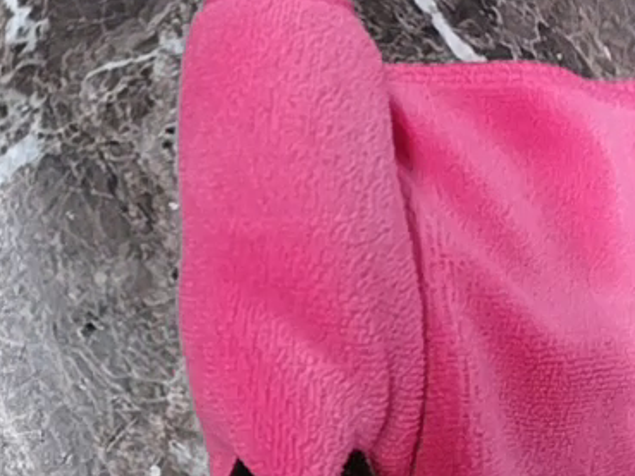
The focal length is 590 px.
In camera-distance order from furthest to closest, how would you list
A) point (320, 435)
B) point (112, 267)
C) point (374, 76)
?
point (112, 267) > point (374, 76) > point (320, 435)

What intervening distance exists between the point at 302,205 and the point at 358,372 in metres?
0.03

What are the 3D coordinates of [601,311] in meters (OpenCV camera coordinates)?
(0.064, 0.018, 0.122)

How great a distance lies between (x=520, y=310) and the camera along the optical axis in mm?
118

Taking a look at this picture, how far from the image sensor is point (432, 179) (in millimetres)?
128

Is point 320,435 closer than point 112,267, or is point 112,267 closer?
point 320,435

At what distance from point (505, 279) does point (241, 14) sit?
0.07 m

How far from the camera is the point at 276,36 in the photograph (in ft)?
0.32

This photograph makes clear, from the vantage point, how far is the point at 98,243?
12.8 cm

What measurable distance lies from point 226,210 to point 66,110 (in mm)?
68

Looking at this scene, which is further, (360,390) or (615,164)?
(615,164)

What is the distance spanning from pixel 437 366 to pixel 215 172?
2.18 inches

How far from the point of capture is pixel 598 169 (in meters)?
0.13

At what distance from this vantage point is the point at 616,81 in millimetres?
151

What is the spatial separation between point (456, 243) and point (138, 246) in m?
0.07

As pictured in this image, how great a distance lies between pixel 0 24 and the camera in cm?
14.0

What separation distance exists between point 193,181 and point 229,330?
2.7 cm

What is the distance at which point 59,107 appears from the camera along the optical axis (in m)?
0.14

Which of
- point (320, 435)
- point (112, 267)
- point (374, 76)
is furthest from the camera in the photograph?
point (112, 267)

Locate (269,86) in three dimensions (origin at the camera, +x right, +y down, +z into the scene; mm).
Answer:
(-8, -25, 96)

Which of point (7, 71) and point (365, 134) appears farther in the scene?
point (7, 71)

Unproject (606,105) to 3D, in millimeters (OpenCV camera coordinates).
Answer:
(78, -34, 143)

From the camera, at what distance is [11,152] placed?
0.13 metres
